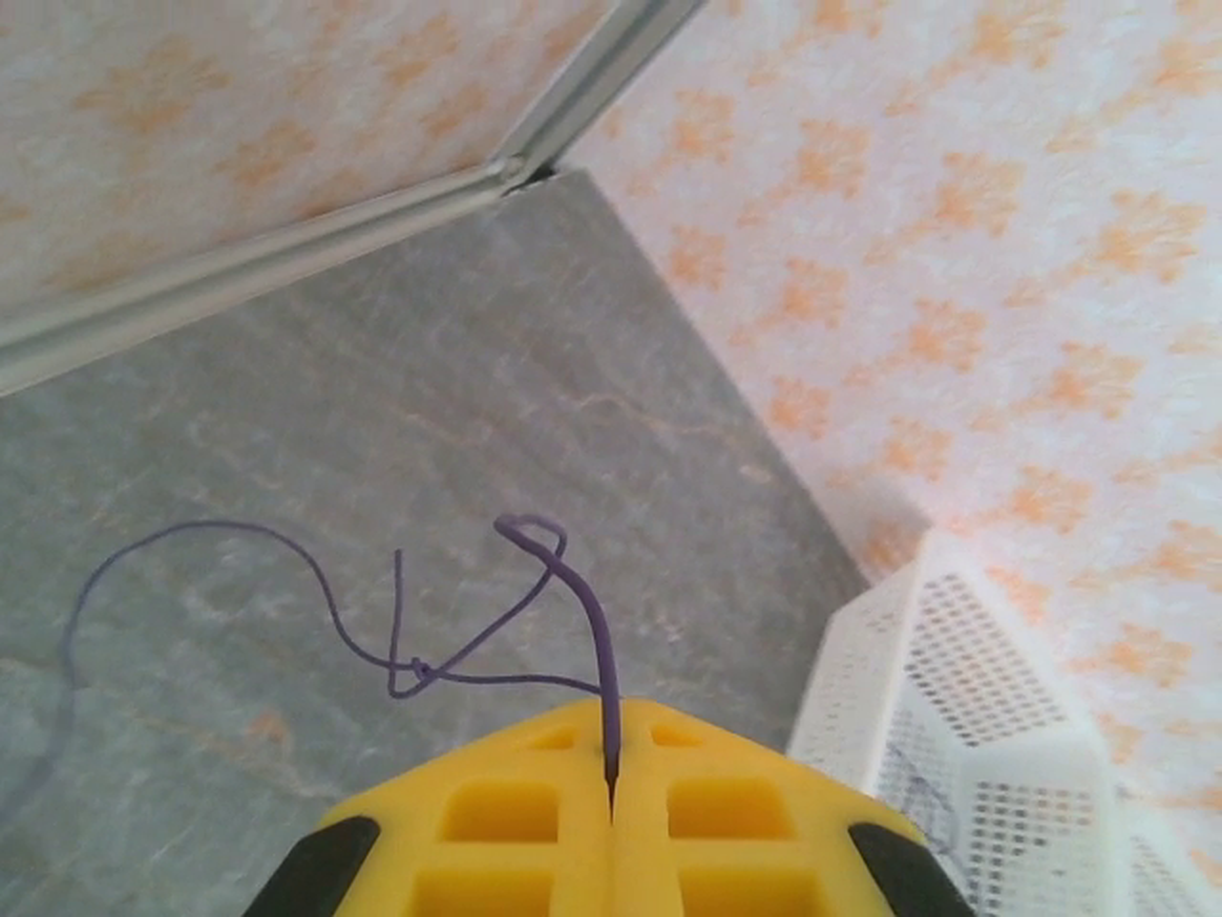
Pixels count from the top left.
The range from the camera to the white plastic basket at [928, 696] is 0.61 m.
